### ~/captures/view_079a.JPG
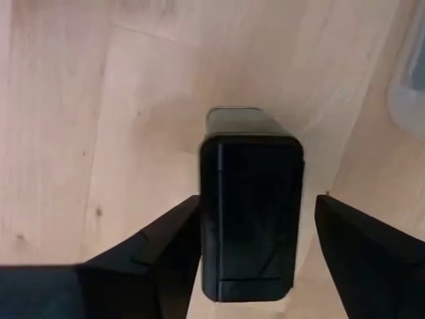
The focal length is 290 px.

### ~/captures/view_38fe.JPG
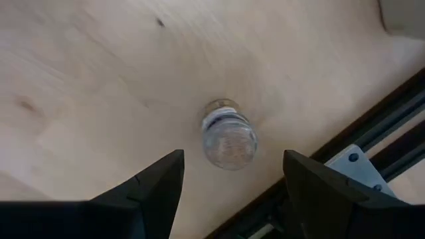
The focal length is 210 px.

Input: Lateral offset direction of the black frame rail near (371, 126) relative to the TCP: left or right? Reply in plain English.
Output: To bring the tool in line with the black frame rail near (371, 126), nudge it right.
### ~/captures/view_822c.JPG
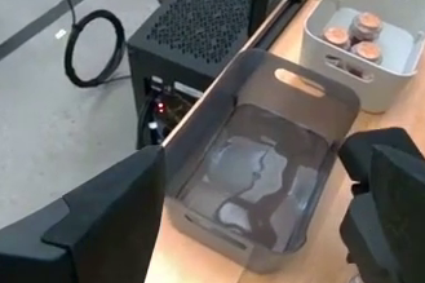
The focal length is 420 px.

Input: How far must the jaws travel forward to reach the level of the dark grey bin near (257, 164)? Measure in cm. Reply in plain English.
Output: The remaining forward travel before the fingers are even with the dark grey bin near (257, 164) is 31 cm.
